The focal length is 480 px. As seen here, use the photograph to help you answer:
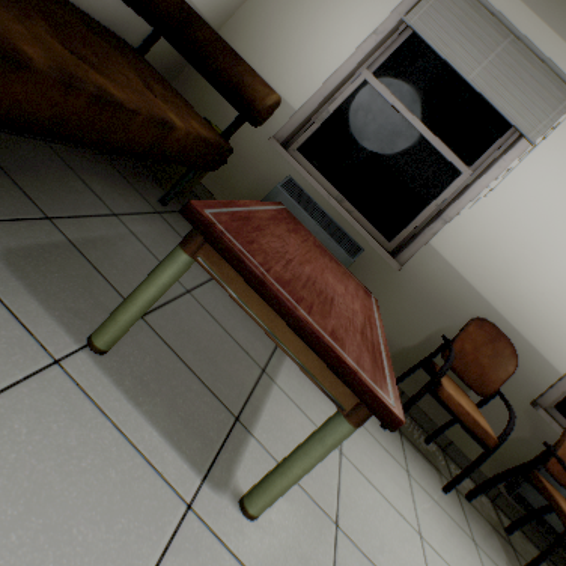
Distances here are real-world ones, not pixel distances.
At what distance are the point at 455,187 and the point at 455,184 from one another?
0.02 meters

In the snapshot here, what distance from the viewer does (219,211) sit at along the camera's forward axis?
141 centimetres

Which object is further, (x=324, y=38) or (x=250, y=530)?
(x=324, y=38)

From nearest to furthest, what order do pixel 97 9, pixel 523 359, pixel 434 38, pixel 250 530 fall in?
pixel 250 530 < pixel 97 9 < pixel 434 38 < pixel 523 359

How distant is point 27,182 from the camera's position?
5.98ft

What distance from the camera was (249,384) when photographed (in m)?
2.04

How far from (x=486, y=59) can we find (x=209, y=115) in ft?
6.67

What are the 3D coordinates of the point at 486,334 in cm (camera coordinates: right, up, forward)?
(139, -33, 333)

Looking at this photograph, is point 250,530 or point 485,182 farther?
point 485,182

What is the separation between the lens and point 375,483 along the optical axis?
7.58 feet

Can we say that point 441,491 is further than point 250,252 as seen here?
Yes

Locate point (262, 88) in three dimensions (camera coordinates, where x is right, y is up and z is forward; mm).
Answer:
(-115, 1126, 2655)

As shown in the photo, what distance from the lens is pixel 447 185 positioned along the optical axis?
3538 mm

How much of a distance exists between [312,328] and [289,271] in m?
0.33

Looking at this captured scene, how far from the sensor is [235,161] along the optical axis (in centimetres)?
361

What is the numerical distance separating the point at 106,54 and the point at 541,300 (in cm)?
319

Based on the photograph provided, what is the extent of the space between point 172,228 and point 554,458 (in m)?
2.69

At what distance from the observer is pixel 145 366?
157cm

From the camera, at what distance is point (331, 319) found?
1495mm

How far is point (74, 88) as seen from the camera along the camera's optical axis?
118cm

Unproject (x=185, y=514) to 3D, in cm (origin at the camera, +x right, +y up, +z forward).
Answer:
(-24, -56, 126)

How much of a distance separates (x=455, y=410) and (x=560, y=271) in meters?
1.37

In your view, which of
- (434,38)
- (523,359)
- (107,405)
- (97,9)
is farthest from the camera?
(523,359)
